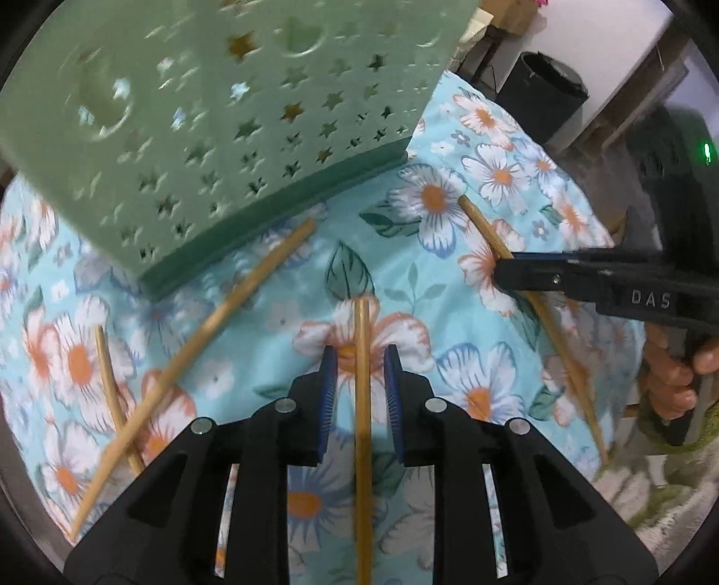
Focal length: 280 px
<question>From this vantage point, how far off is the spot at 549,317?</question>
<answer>roughly 145 millimetres</answer>
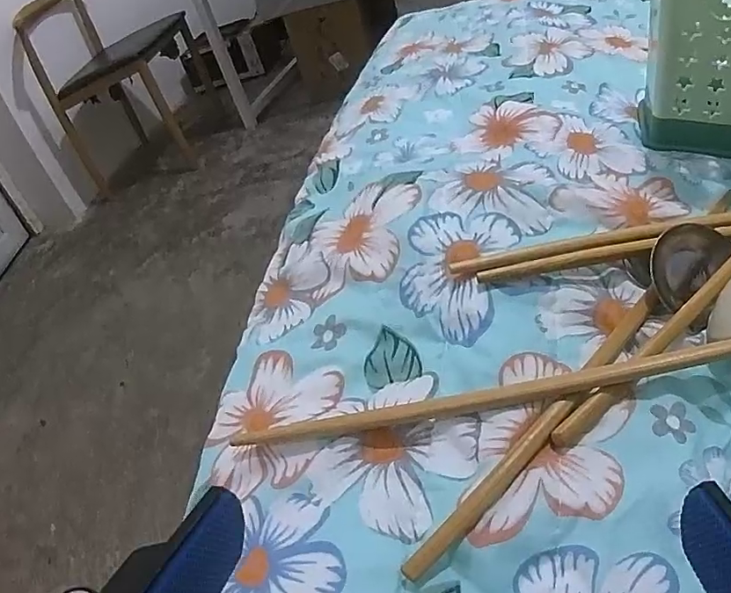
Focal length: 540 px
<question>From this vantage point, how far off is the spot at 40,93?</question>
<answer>roughly 1381 millimetres</answer>
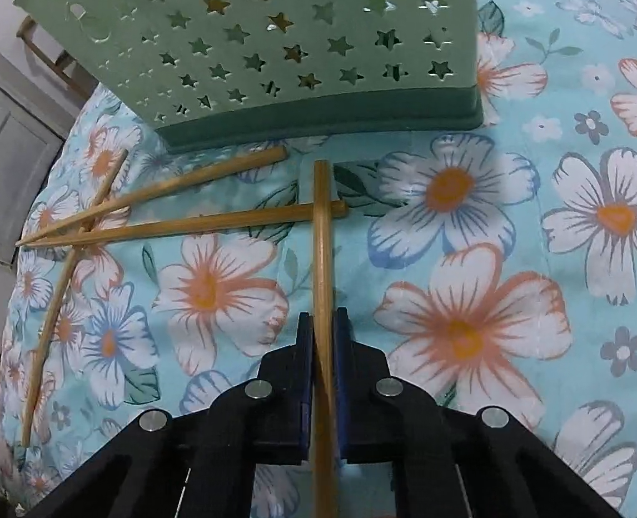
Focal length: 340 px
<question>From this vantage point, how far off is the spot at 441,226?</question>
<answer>roughly 129 millimetres</answer>
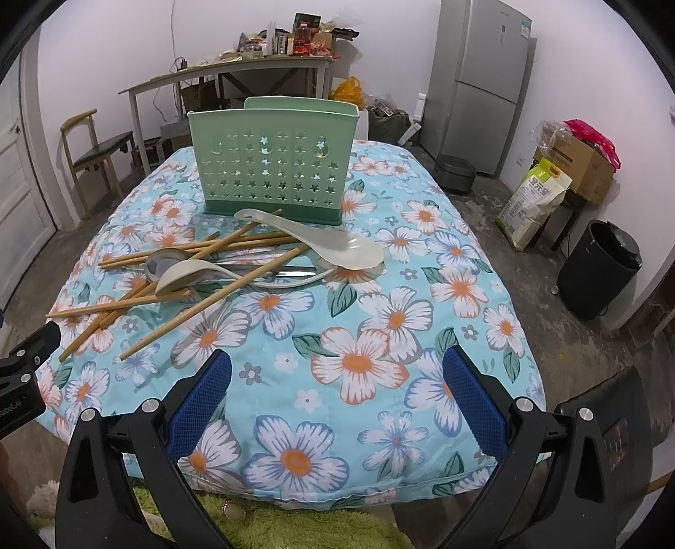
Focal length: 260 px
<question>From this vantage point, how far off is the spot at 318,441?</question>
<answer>roughly 149 millimetres</answer>
